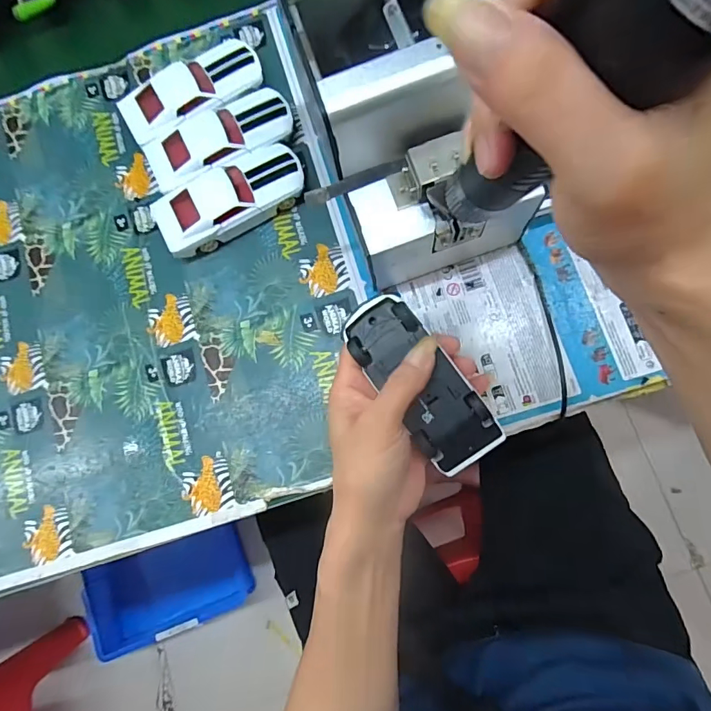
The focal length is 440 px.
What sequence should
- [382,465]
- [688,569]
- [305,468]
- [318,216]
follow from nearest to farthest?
[382,465] → [305,468] → [318,216] → [688,569]

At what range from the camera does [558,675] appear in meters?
0.369

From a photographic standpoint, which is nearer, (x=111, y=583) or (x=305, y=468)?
(x=305, y=468)

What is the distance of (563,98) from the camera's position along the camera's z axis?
111 mm

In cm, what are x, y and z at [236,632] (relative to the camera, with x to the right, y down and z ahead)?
(-28.7, 66.6, 105.1)

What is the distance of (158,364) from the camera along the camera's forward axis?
14.93 inches

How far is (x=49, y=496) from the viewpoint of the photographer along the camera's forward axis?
37.0cm

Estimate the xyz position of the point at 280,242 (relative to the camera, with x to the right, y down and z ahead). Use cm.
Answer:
(-6.6, -9.9, 38.4)

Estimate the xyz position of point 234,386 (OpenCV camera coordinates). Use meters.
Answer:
(-0.102, 0.026, 0.369)

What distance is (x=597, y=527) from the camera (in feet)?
1.541

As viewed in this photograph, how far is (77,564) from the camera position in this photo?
0.358 metres

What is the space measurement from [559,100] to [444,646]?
486 millimetres

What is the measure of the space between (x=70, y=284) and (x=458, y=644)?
19.94 inches

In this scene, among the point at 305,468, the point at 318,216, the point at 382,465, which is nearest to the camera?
the point at 382,465

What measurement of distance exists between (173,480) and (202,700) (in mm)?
1020

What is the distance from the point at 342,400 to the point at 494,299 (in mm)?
157

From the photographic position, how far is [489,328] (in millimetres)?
354

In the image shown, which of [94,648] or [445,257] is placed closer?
[445,257]

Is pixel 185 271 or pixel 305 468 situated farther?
pixel 185 271

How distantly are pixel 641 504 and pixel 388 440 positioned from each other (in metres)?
1.079

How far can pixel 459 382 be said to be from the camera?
290 mm

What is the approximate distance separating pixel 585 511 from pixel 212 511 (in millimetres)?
391

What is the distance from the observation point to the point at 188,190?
361 millimetres
